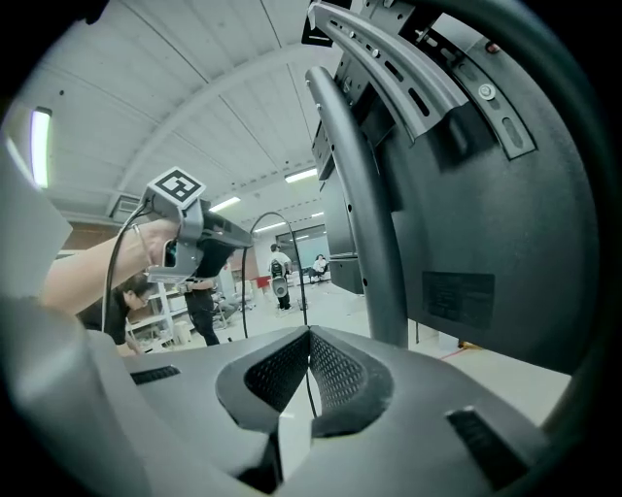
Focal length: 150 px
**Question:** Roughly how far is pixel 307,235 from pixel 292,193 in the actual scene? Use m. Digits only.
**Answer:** 1.96

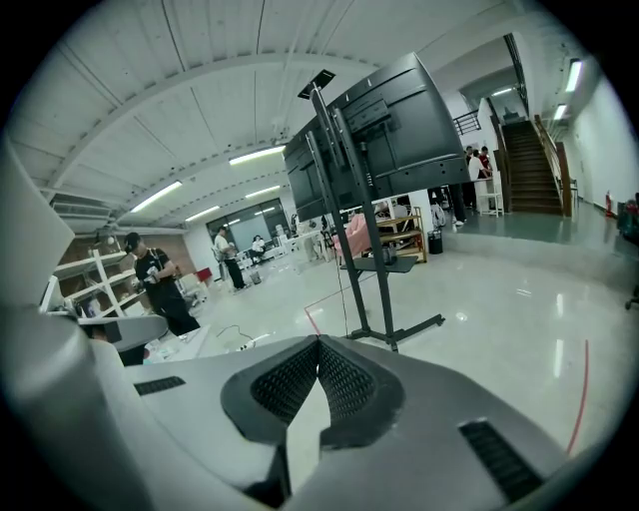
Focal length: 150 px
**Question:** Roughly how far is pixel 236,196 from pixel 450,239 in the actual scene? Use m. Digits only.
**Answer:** 5.77

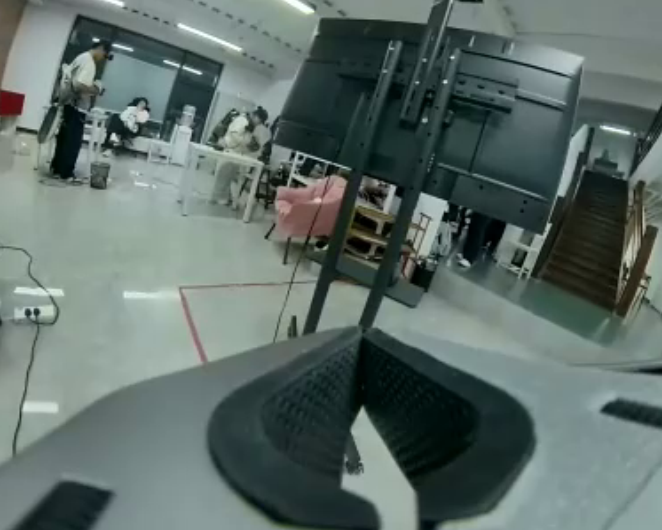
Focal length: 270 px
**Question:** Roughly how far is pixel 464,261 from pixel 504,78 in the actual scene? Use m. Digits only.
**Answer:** 2.90

